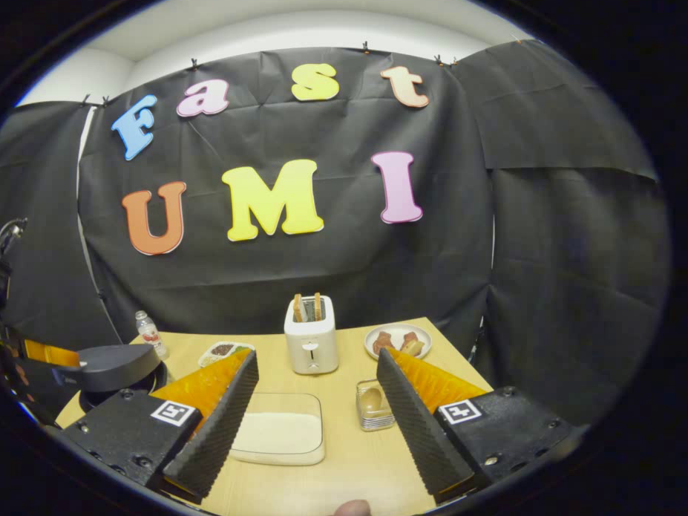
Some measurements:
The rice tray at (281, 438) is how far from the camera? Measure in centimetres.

~31.0 centimetres.

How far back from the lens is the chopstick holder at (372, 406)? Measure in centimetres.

~36.3 centimetres.

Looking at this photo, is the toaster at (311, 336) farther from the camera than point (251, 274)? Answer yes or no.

No.

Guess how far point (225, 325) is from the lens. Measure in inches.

~32.8 inches.

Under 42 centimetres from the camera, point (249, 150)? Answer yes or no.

No.

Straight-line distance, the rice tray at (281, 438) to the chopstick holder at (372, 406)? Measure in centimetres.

~19.0 centimetres.

